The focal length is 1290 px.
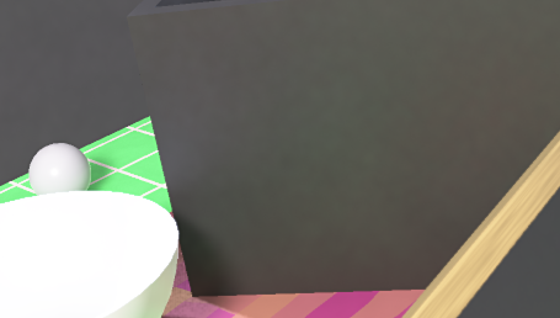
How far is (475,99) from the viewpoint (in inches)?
25.42

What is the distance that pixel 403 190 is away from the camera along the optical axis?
2.222 feet

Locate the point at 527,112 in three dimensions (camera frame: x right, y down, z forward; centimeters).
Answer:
(12.3, -2.3, 64.2)

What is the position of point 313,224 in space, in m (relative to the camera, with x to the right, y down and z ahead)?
(0.018, 0.036, 0.699)

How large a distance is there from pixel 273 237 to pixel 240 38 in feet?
0.380

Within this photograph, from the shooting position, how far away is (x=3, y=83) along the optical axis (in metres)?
1.227

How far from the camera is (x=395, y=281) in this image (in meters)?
0.702

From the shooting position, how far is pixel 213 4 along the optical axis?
0.663 metres

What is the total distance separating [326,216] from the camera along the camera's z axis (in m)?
0.695

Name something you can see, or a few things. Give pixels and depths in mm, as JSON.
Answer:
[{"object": "ball", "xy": [59, 170], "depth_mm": 865}, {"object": "bowl", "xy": [53, 289], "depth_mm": 740}]

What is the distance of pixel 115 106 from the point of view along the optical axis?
131.8 cm

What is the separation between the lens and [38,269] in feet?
2.442
